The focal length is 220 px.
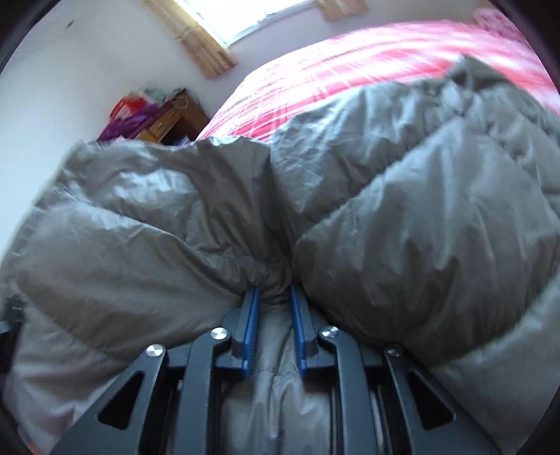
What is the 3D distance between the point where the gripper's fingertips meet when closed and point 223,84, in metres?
2.234

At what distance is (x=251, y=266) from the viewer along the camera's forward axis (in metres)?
0.115

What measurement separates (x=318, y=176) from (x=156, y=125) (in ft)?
5.905

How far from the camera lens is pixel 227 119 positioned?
1.542ft

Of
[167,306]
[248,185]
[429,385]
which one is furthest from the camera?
[248,185]

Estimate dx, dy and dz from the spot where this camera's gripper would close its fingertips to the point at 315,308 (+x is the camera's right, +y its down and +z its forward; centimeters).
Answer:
(1.9, -0.4, -3.3)

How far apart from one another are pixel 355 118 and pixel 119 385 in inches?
5.93

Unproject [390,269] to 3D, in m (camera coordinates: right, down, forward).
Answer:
(0.040, 0.011, 0.066)

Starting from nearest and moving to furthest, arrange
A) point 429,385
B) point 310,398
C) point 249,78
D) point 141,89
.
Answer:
point 429,385 < point 310,398 < point 249,78 < point 141,89

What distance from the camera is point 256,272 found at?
0.116m

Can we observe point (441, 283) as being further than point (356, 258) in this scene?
No

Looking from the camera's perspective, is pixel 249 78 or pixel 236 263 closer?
pixel 236 263

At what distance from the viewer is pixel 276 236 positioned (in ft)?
0.378

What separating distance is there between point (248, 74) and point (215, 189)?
2118 millimetres

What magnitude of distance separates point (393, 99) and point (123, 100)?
2.277 m

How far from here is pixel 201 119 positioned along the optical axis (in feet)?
6.108

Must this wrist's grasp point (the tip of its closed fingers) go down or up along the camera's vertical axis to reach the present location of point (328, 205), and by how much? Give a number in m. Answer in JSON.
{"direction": "up", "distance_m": 0.050}

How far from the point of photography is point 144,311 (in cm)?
8.1

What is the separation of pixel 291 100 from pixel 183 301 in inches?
14.68

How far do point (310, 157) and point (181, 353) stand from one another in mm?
103

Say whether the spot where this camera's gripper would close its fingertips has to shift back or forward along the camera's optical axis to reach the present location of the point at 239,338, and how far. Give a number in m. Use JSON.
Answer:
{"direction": "back", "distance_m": 0.054}

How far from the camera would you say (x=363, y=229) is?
2.94 inches

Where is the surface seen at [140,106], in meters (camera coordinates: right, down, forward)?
(-1.271, -1.275, 1.493)

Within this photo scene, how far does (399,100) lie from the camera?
0.083 m

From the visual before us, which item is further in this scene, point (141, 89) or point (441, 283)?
point (141, 89)

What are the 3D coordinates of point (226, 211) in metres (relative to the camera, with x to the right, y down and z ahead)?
(-0.024, -0.015, 0.113)

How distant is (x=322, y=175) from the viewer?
90 mm
